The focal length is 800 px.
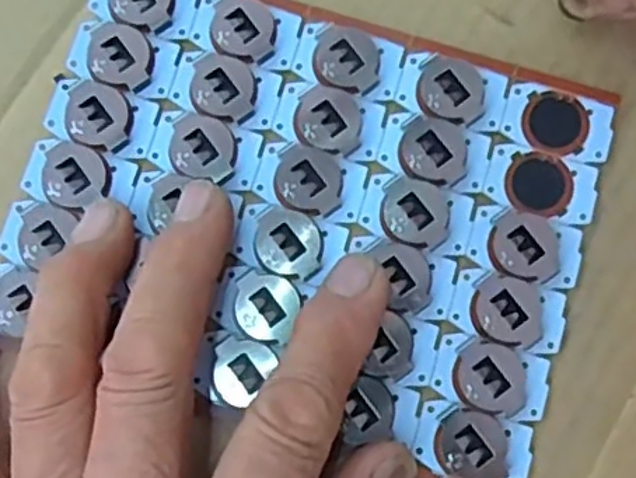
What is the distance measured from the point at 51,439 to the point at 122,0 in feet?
0.399

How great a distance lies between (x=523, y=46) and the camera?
230 mm

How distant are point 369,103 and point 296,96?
2.0cm

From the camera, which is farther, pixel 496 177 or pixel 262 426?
pixel 496 177

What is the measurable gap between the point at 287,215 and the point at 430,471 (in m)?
0.076

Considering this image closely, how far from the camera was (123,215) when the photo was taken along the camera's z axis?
0.670 feet

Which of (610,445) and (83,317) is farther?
(610,445)

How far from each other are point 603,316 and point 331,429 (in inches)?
3.34

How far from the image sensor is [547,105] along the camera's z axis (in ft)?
0.731

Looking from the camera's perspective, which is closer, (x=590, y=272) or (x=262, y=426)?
(x=262, y=426)

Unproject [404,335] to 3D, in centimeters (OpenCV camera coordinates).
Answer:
(2.2, 2.5, 20.8)

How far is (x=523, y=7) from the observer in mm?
232

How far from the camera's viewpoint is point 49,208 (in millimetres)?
210

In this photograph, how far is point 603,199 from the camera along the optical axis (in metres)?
0.221

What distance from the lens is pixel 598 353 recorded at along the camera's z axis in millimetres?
212

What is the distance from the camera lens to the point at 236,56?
219 millimetres

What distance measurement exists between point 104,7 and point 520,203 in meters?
0.128

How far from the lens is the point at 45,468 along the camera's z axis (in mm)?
169

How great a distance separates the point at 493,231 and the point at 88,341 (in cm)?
10.7

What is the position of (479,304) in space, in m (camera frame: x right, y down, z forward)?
(0.042, 0.017, 0.209)

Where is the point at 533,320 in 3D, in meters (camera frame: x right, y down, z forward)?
(0.056, 0.021, 0.209)
